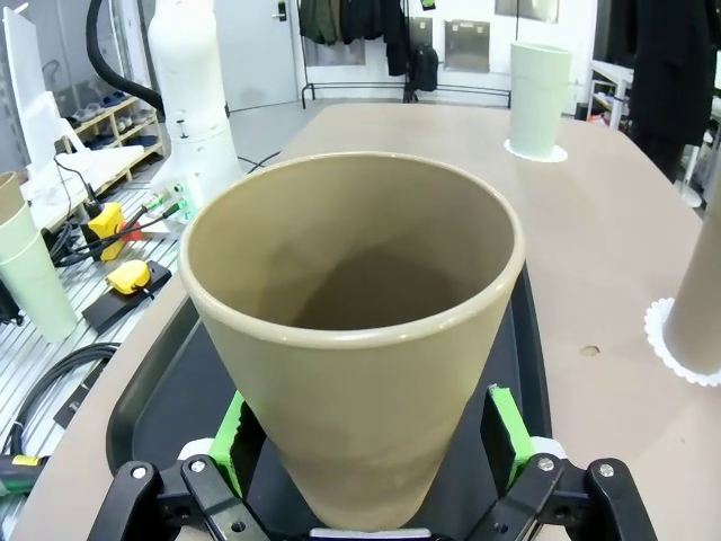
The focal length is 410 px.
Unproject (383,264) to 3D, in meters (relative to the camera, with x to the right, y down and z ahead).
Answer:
(0.007, -0.006, 0.136)

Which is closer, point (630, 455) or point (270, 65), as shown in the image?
point (630, 455)

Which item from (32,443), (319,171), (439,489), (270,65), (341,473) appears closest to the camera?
(341,473)

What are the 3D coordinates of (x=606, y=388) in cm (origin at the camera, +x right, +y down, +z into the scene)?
(16.3, 7.1, 23.3)

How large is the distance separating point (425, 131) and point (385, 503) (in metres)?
0.585

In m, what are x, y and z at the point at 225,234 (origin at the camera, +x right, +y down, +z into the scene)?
(-0.038, -0.013, 0.109)

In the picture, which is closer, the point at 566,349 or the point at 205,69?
the point at 566,349

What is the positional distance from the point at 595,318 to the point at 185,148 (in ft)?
2.089

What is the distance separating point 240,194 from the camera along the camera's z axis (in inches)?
4.38

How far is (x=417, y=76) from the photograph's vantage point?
3238mm

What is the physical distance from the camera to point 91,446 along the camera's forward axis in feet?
0.698

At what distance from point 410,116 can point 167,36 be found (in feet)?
1.393

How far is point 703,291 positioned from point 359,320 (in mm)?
241

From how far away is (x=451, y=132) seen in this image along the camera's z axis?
1.980 feet

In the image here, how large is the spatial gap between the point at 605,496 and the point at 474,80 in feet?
13.145

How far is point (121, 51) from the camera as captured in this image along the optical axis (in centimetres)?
317.1

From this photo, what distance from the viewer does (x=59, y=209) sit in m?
0.691

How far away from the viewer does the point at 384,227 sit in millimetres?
130

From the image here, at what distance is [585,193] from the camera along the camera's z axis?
439 mm

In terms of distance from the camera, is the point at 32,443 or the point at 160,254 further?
the point at 160,254

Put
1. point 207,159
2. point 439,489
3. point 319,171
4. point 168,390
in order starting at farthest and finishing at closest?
point 207,159 → point 168,390 → point 439,489 → point 319,171

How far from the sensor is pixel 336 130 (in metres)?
0.625

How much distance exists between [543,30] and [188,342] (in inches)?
156.73
